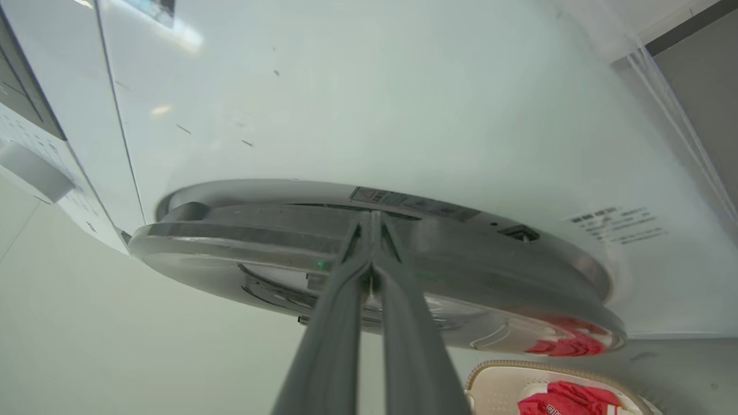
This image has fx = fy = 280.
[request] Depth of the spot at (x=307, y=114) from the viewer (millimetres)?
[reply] 110
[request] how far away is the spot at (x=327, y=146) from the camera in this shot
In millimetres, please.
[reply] 122
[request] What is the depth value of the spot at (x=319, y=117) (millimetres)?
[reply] 109
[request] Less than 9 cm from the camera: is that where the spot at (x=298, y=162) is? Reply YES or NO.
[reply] NO.
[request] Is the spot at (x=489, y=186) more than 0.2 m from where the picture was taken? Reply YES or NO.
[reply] NO.
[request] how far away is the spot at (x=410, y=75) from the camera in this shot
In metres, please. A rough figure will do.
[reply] 0.09
